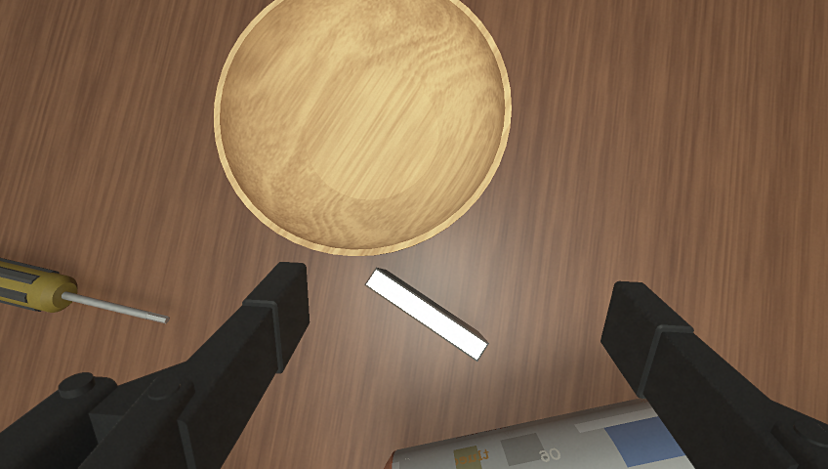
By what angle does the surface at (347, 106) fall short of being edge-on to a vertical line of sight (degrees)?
90
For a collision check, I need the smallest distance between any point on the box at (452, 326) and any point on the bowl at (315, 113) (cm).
0.5
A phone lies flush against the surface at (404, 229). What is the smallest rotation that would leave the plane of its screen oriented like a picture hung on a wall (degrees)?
44
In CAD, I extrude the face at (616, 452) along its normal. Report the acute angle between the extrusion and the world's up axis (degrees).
56
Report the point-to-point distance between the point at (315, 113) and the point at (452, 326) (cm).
13.1
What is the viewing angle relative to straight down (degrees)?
7
